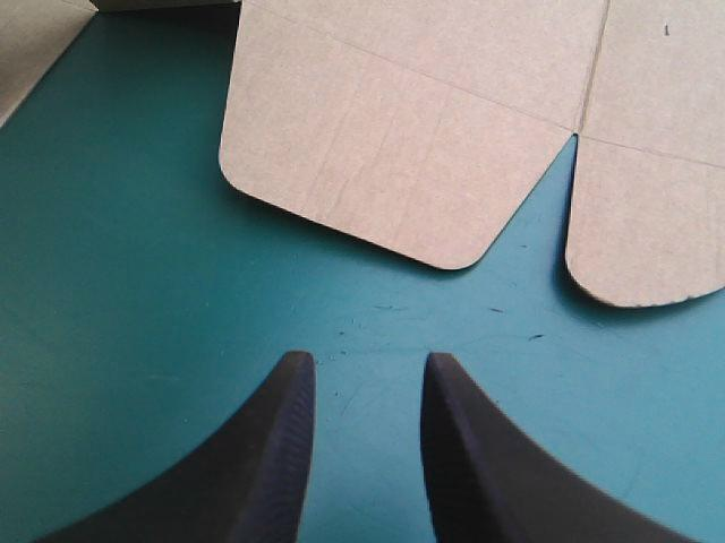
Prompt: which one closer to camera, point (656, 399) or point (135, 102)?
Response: It's point (656, 399).

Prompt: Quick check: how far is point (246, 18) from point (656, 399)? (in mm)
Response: Just about 274 mm.

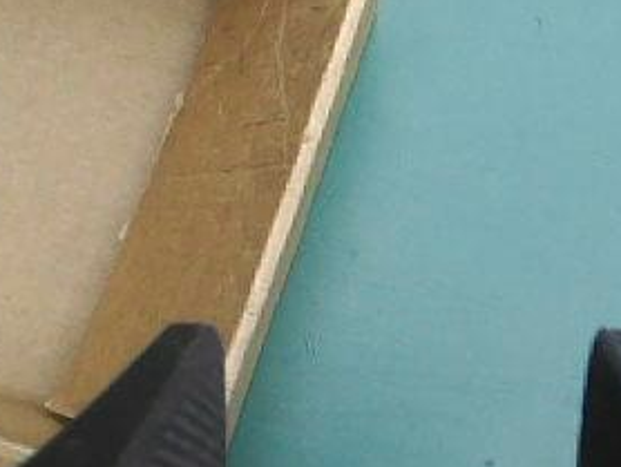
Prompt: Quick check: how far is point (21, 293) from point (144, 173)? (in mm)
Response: Just about 60 mm.

